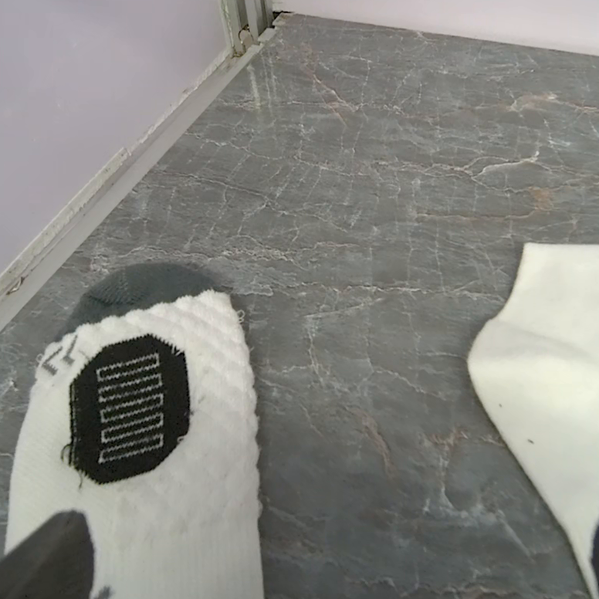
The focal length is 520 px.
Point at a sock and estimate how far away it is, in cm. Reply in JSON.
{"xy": [137, 445], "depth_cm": 18.9}
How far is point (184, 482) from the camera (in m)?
0.180
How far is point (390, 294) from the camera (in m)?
0.243
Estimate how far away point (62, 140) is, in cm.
32.0
